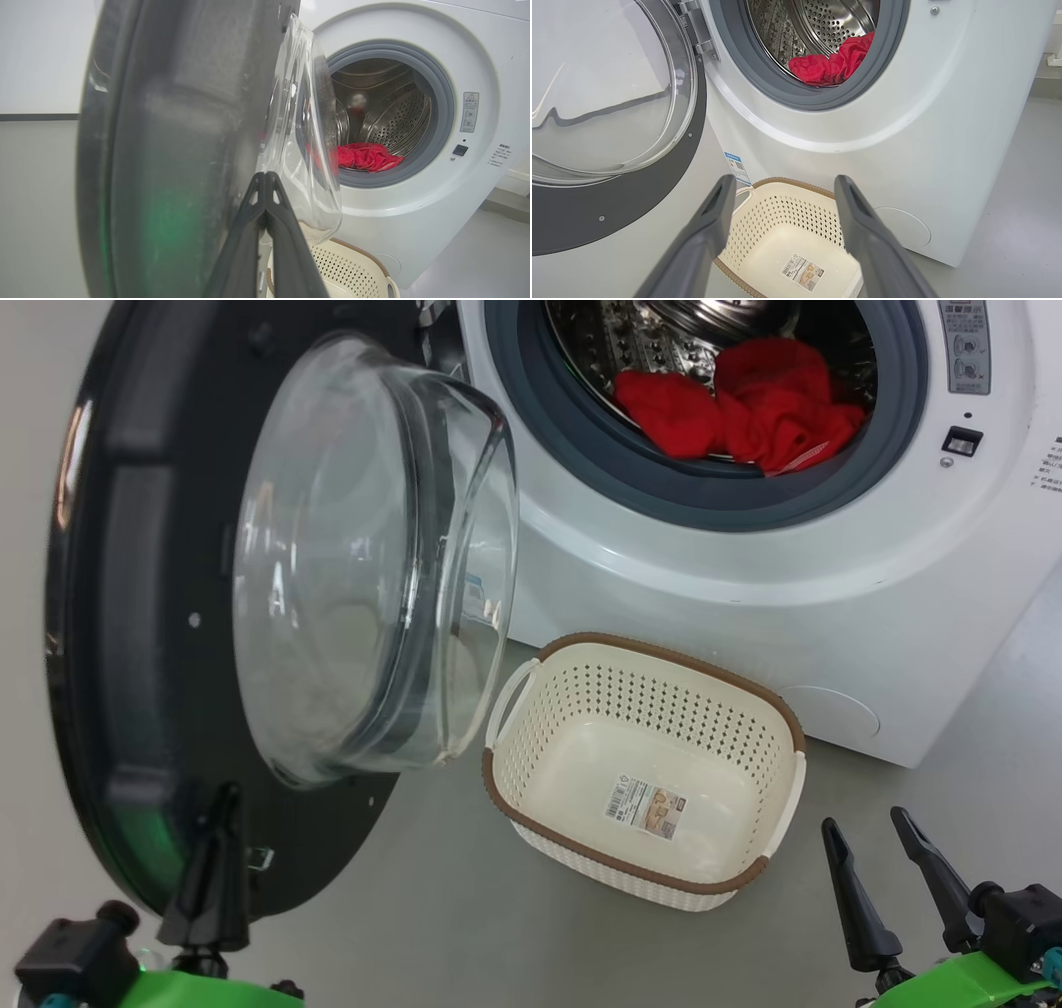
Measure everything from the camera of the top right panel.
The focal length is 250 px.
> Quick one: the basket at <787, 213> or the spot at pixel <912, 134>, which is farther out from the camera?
basket at <787, 213>
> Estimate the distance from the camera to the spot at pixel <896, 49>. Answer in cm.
34.1
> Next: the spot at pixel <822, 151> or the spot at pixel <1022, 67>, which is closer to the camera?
spot at pixel <1022, 67>
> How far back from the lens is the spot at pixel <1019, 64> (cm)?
26.4
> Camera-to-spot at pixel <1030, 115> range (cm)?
87.7
